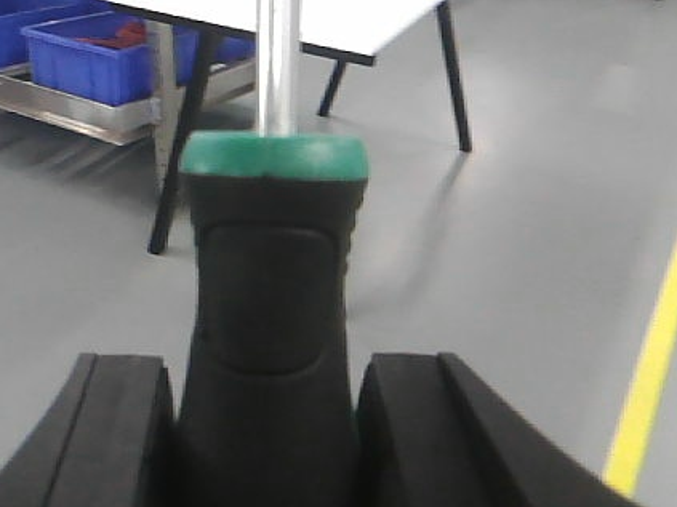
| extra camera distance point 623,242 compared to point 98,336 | 0.45 m. |
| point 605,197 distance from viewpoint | 2.43 m. |
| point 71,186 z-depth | 2.32 m. |
